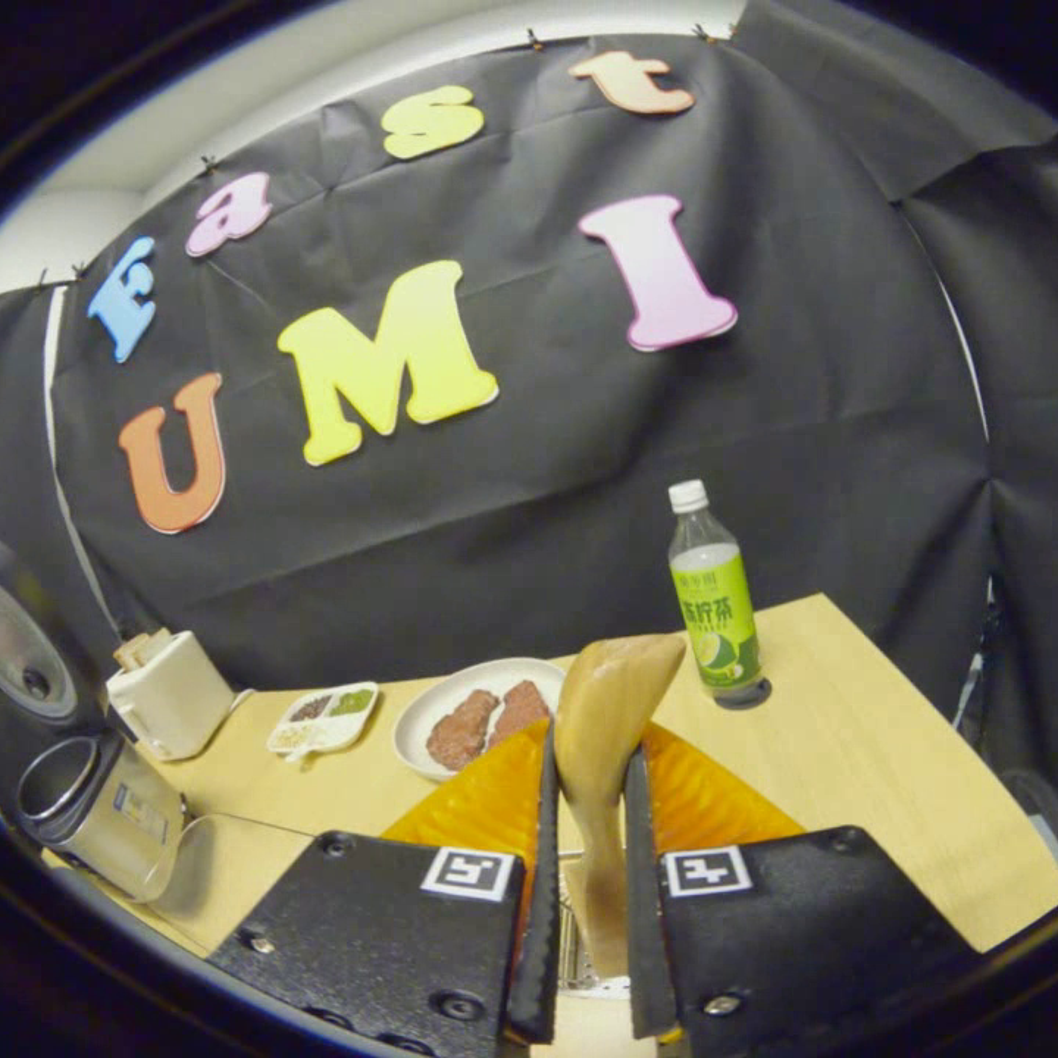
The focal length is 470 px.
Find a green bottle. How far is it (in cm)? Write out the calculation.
Position in the image: (716, 603)
Edges: (678, 602), (748, 588)
Apparent size = sqrt((748 - 678)^2 + (602 - 588)^2) = 71 px
Physical size: about 6.3 cm
Distance = focal length * physical size / apparent size = 470 * 6.3 / 71 = 41.7 cm
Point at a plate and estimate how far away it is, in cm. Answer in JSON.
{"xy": [420, 723], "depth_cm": 47.0}
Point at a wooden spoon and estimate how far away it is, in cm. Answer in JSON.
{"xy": [612, 706], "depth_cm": 11.0}
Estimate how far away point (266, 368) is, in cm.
62.0
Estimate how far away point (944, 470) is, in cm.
60.1
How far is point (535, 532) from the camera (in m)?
0.723
